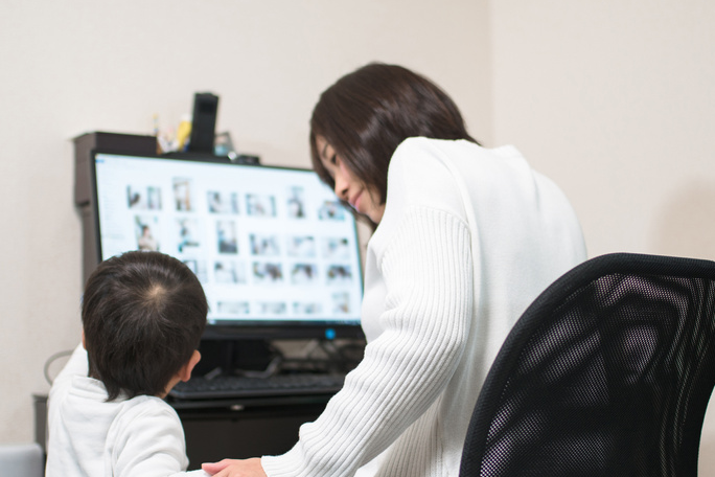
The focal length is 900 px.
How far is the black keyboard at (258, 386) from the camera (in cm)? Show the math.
Edge pixels: (173, 389), (343, 382)
Real span: about 32.0 cm
Apparent span = sqrt((343 - 173)^2 + (389 - 382)^2) = 170 px
Distance = focal length * real span / apparent span = 900 * 32.0 / 170 = 169.4 cm
